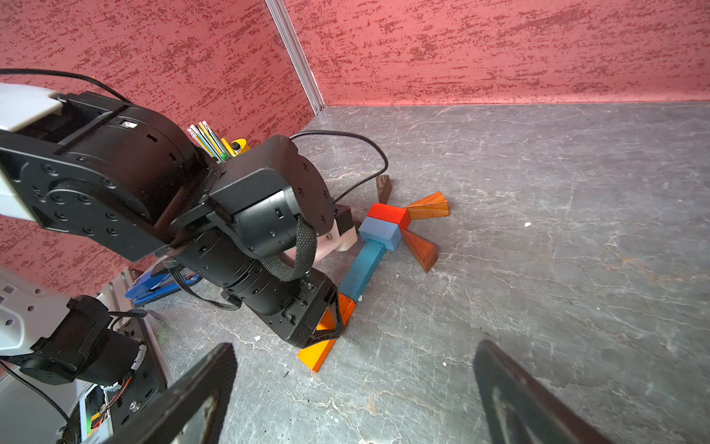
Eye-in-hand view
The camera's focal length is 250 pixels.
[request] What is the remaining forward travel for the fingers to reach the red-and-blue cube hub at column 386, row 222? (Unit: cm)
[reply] Around 27.5 cm
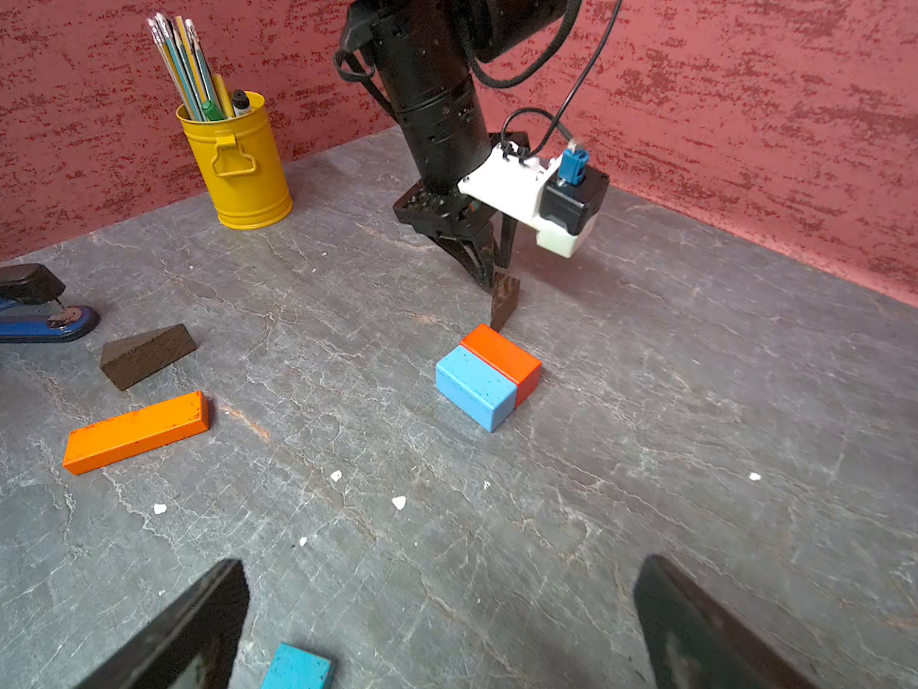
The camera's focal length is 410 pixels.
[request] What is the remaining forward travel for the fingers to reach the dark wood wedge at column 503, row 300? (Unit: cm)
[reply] Around 27.7 cm
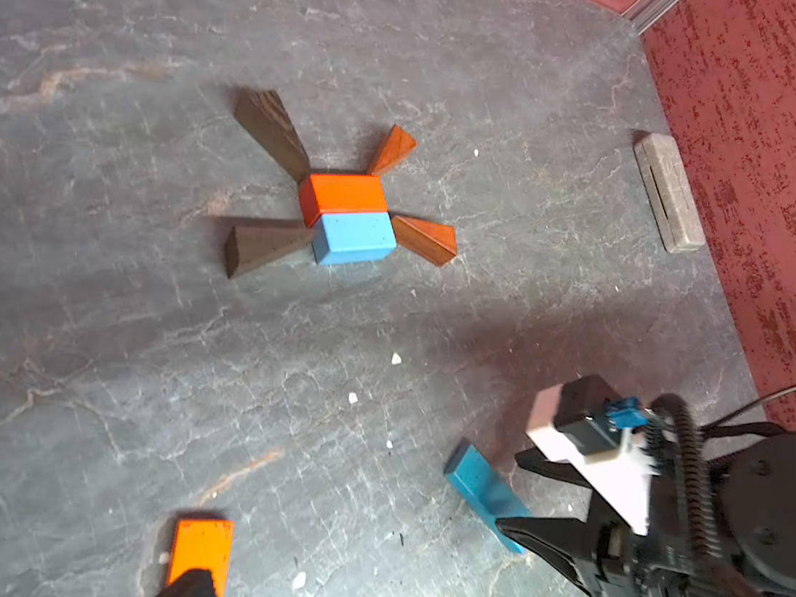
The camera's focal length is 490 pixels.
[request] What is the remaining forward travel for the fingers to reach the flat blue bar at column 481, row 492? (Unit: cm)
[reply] Around 22.5 cm
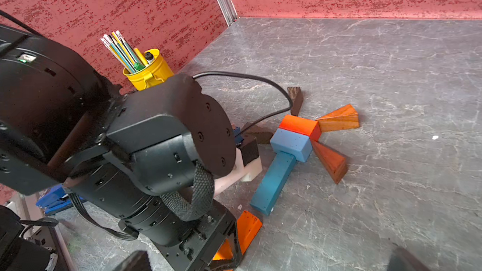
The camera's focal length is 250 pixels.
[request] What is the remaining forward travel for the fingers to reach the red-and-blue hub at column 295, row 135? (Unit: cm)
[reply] Around 27.6 cm
